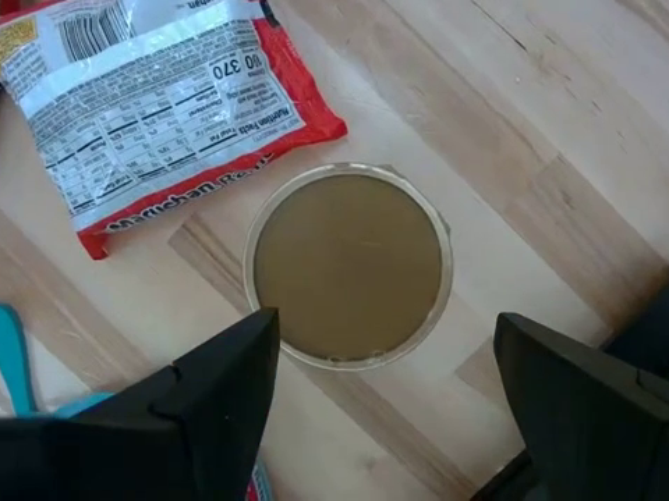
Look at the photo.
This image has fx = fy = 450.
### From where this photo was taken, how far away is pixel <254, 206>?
I'd say 23.6 cm.

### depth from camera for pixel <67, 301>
24.6 cm or so.

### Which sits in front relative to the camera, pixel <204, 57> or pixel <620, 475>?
I'd say pixel <620, 475>.

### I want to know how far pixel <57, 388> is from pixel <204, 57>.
That's roughly 19.3 cm.

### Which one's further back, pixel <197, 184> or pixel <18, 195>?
It's pixel <18, 195>.

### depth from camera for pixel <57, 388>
The depth is 25.0 cm.

